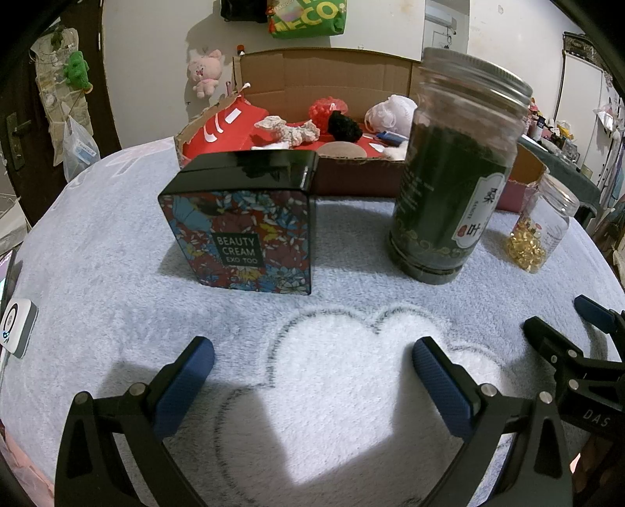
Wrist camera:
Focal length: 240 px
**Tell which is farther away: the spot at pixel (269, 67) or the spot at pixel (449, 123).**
The spot at pixel (269, 67)

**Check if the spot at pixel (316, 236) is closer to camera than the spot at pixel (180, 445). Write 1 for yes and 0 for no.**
0

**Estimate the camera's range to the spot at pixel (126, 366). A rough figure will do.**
9 cm

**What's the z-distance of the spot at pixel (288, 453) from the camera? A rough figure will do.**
7 cm

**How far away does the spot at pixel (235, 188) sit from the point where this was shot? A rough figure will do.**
8 cm

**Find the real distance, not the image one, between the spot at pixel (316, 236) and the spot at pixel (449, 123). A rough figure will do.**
11 cm

